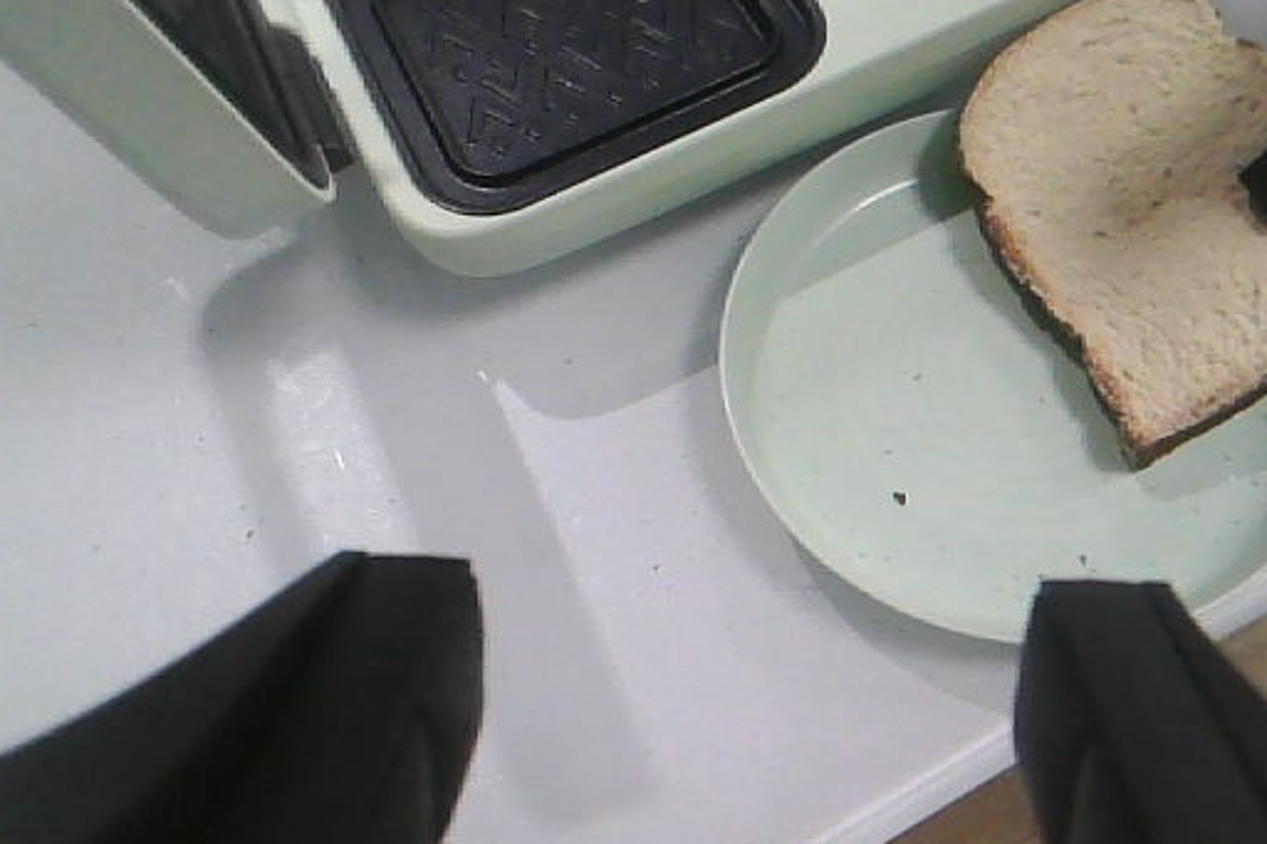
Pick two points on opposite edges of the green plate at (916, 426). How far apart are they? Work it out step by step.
Real span ~ 17.7 cm
Edges: (748, 249), (1252, 574)
Apparent span = sqrt((1252 - 748)**2 + (574 - 249)**2) = 600 px
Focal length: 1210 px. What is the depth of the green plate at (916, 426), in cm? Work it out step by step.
Distance from the camera = focal length * real span / apparent span = 1210 * 17.7 / 600 = 35.7 cm
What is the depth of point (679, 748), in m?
0.339
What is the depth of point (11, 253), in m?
0.430
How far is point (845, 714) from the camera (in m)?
0.340
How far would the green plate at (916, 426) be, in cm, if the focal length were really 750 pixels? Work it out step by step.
Distance from the camera = focal length * real span / apparent span = 750 * 17.7 / 600 = 22.1 cm
